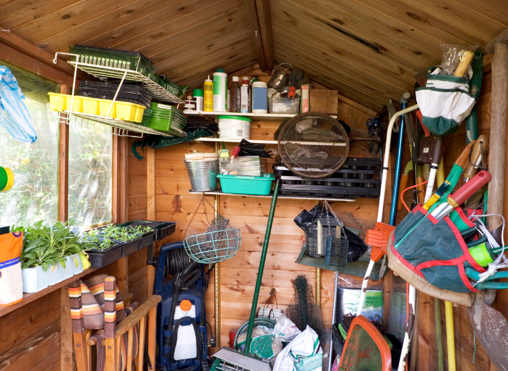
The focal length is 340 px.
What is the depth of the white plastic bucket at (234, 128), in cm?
242.6
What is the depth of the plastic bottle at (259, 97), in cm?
243.8
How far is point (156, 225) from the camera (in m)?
2.242
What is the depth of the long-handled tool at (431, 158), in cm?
156.1
